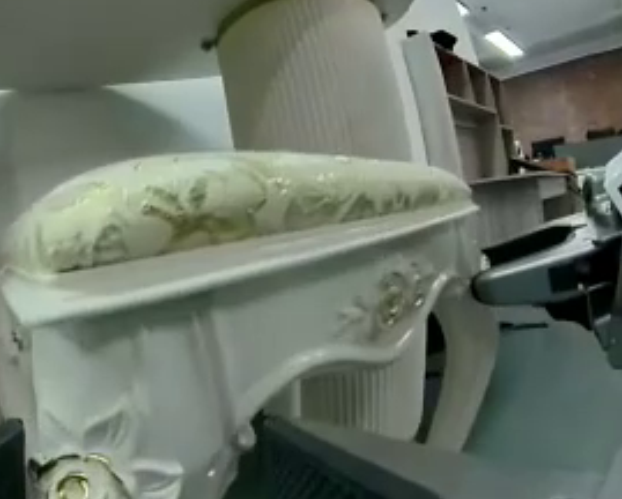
far object pixel 209,100 vs pixel 61,165 = Pixel 209,100.
3D dist pixel 239,79 to pixel 368,82 = 18.8 centimeters.
pixel 368,82 camera depth = 49.6 centimeters.
direct distance pixel 408,112–pixel 28,118 = 130.8 centimeters.
depth at pixel 408,112 = 140.4 centimeters.
